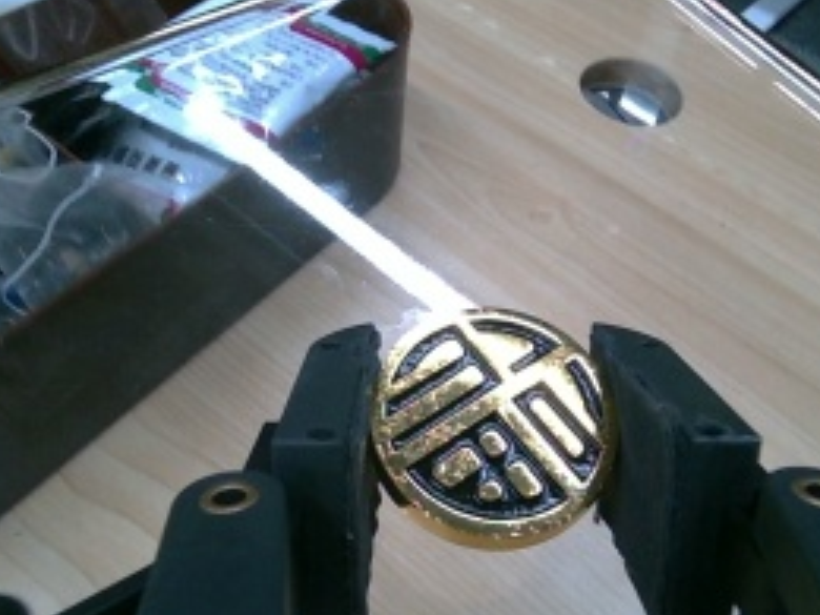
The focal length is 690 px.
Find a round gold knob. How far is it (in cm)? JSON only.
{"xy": [493, 430], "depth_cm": 9.0}
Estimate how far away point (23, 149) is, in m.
0.20
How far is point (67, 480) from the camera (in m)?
0.21
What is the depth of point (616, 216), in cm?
28.5
